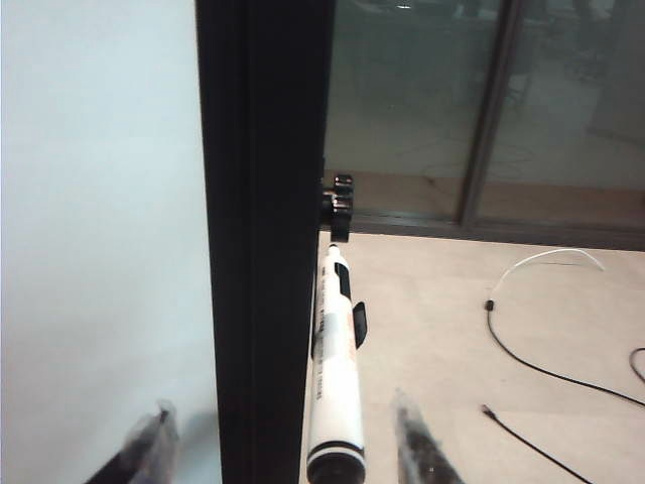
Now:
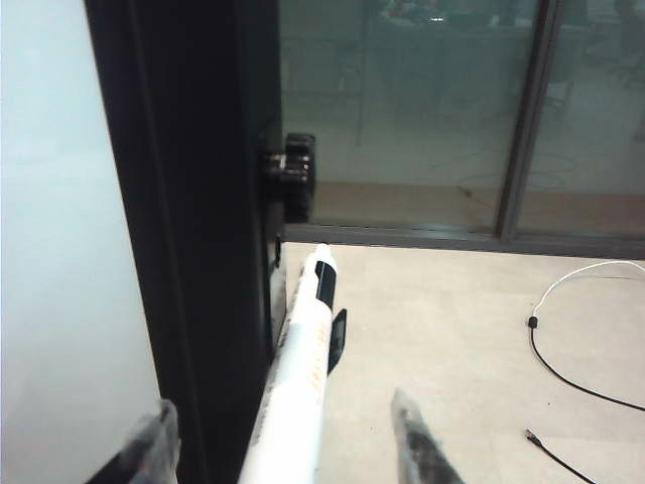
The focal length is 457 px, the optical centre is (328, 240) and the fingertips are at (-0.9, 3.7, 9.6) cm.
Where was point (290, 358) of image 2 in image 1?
[332, 339]
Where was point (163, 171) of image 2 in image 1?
[253, 208]
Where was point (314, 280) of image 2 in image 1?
[336, 279]
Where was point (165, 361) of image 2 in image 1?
[228, 340]
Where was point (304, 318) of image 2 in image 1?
[335, 309]
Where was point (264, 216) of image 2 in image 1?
[317, 238]
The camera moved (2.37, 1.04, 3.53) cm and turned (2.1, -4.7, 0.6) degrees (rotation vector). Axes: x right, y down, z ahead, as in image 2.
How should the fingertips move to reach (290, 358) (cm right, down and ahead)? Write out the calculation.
In image 1: (332, 339)
Lens distortion: small
With the camera's turn undone = (332, 339) rotated by (-2.1, 4.7, -0.6) degrees = (371, 357)
Shift in x = 371 - 290 = 81 px
Pixels from centre = 371 - 328 = 43 px
Depth = (focal length * move right - pixels from centre * move ahead) / shift = (457 * 2.37 - 43 * 3.53) / 81 = (1083.09 - 151.79) / 81 = 931.3 / 81 = 11.5 cm
Right of the camera = (x - centre x) * depth / focal length = (290 - 328) * 11.5 / 457 = -1.0 cm
Down from the camera = (y - centre y) * depth / focal length = (358 - 240) * 11.5 / 457 = 3.0 cm
Offset = (right, down, depth) - fingertips = (-1.0, 3.0, 11.5) - (-0.9, 3.7, 9.6) = (-0.1, -0.7, 1.9) cm
Is that point where the fingertips would close? no
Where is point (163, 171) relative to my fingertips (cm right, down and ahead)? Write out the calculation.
In image 1: (253, 208)
Lens distortion: small
With the camera's turn undone = (253, 208) rotated by (-2.1, 4.7, -0.6) degrees = (291, 226)
Shift in x = 291 - 163 = 128 px
Pixels from centre = 291 - 328 = -37 px
Depth = (focal length * move right - pixels from centre * move ahead) / shift = (457 * 2.37 - (-37) * 3.53) / 128 = (1083.09 - (-130.61)) / 128 = 1213.7 / 128 = 9.5 cm
Right of the camera = (x - centre x) * depth / focal length = (163 - 328) * 9.5 / 457 = -3.4 cm
Down from the camera = (y - centre y) * depth / focal length = (171 - 240) * 9.5 / 457 = -1.4 cm
Offset = (right, down, depth) - fingertips = (-3.4, -1.4, 9.5) - (-0.9, 3.7, 9.6) = (-2.5, -5.1, -0.1) cm
Is that point where the fingertips would close? no
